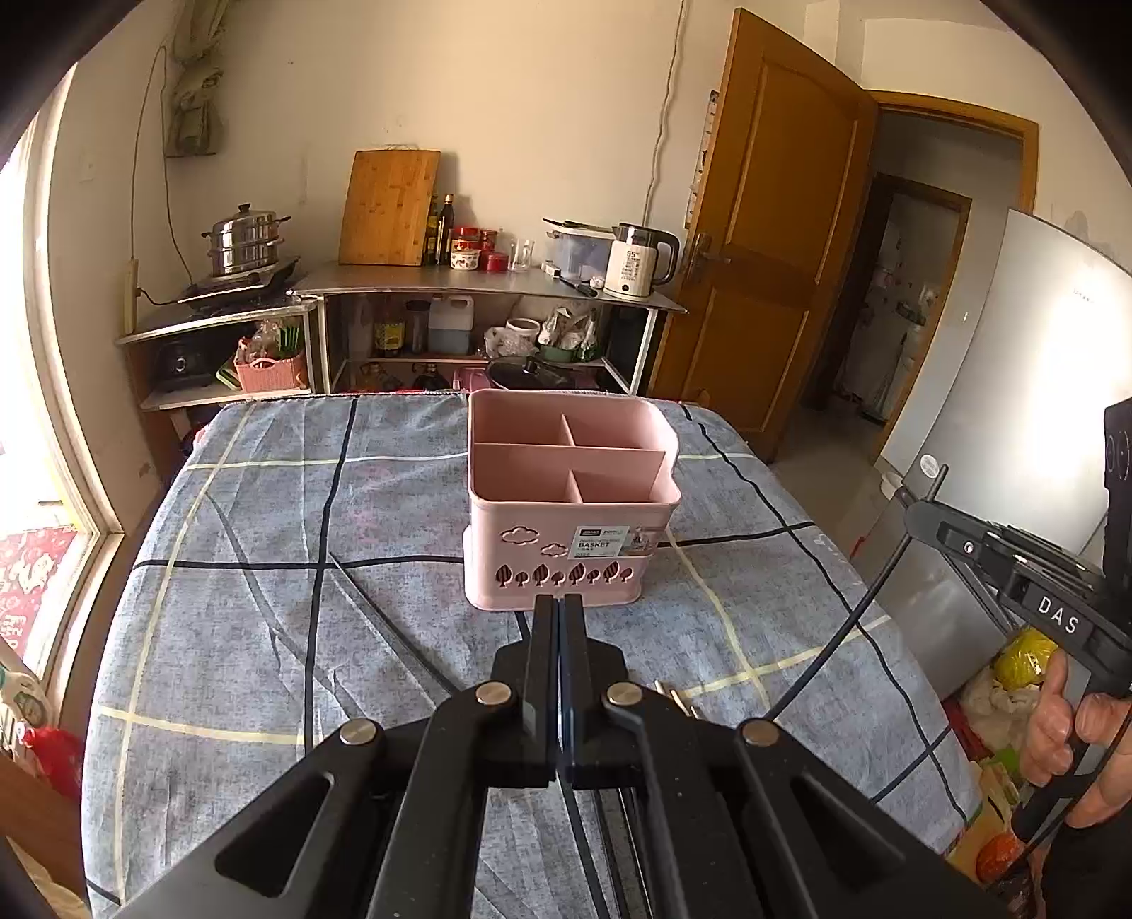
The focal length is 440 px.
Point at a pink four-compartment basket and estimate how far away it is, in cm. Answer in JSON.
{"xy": [510, 566], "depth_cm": 31.2}
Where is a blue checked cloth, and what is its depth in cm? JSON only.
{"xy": [248, 566], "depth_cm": 30.7}
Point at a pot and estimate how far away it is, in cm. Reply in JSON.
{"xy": [247, 252], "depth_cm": 90.1}
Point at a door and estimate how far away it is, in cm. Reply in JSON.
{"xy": [772, 234], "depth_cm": 125.2}
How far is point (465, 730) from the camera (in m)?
0.069
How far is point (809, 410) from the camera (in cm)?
289.0
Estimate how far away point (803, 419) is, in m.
2.718
